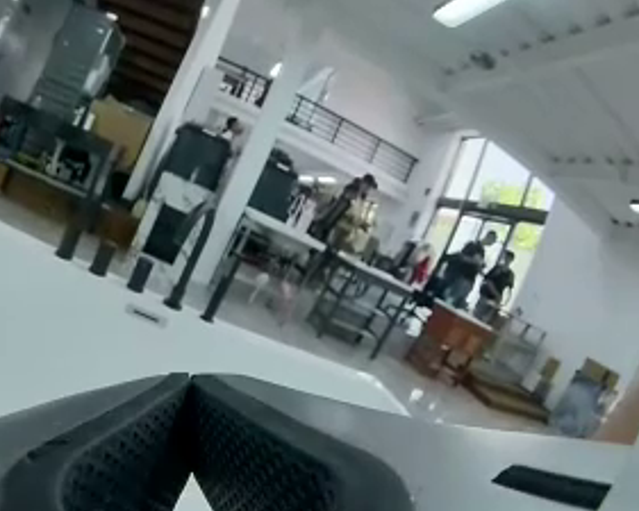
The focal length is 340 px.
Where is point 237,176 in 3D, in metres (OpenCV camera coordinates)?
(-0.674, -0.682, 2.862)

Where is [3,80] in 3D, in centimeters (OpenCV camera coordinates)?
(-420.7, -244.8, 301.1)

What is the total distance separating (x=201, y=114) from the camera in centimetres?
390.4

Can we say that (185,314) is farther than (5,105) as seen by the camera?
No

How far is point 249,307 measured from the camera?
3063 mm

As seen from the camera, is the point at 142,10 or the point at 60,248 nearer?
the point at 60,248

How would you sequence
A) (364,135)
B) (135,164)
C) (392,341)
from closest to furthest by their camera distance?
(135,164)
(392,341)
(364,135)

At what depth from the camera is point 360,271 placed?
131.10 inches

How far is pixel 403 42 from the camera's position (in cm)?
316.6

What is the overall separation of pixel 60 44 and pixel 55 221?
1.750 m

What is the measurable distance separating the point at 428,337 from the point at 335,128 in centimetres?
384.0

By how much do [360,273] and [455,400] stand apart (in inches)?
68.36

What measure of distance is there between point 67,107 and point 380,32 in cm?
311.8

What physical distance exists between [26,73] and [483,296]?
24.765 feet

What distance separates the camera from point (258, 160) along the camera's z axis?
2904 millimetres

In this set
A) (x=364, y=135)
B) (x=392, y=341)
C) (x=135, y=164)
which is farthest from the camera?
(x=364, y=135)

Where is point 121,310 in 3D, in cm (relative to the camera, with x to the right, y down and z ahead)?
(-44.5, 14.1, 71.1)

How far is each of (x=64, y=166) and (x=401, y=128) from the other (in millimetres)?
5684

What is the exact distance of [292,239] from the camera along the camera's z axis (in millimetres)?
3062

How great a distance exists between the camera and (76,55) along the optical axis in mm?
2280

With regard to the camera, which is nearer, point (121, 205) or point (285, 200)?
point (121, 205)

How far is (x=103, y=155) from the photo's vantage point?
204.3 cm

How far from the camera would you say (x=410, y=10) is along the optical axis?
2.639 meters
